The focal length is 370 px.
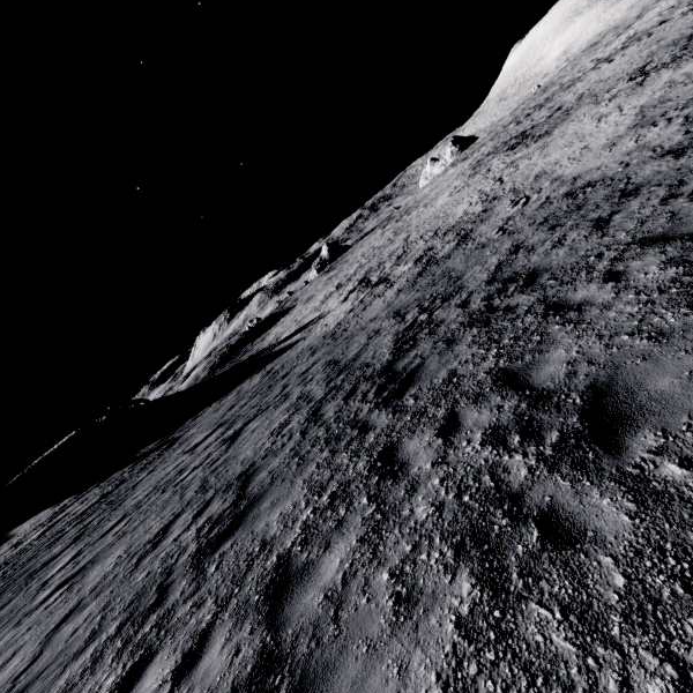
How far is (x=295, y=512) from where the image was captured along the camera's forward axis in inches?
221

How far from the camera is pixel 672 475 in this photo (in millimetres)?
2820

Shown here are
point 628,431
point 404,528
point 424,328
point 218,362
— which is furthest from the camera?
point 218,362

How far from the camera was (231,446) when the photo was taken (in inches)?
444

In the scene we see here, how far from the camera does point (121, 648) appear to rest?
5055mm

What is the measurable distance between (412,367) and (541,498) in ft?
16.4

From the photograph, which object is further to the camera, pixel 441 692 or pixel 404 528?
pixel 404 528

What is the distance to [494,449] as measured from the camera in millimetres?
4265

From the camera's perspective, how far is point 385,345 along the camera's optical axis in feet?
37.1

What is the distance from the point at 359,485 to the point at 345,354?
27.8ft

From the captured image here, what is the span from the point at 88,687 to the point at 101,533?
763cm

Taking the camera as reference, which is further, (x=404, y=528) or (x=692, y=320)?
(x=692, y=320)

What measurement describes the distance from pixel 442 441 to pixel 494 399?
98 centimetres

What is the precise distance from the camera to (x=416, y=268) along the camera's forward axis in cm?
2107

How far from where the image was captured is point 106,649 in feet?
17.2

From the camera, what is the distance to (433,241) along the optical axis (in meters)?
24.7

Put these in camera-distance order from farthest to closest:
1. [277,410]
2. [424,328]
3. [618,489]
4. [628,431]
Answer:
[277,410], [424,328], [628,431], [618,489]

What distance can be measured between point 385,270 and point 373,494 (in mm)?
25027

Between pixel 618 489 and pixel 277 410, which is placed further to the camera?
pixel 277 410

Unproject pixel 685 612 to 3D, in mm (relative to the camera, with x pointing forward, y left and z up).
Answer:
(2081, -1959, -1539)

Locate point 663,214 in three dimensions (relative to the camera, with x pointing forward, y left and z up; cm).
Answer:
(739, -634, 264)

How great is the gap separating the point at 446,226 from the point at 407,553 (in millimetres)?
25533

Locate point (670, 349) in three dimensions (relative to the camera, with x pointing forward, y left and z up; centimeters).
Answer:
(405, -359, -3)
